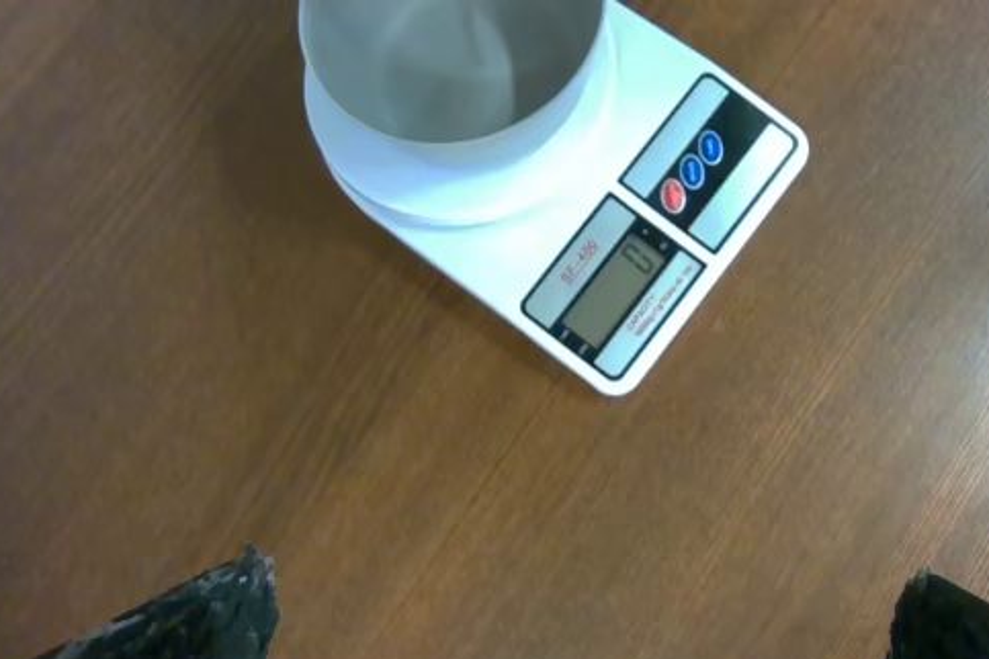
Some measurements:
Where does the blue MODE button at pixel (709, 142) sit laterally compared with the fingertips? right by 2 inches
you're the gripper. is the white digital scale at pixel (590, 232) less than 18 inches from your fingertips? Write 1 for yes and 0 for no. 1
What is the depth value of the blue MODE button at pixel (709, 142)? about 12 inches
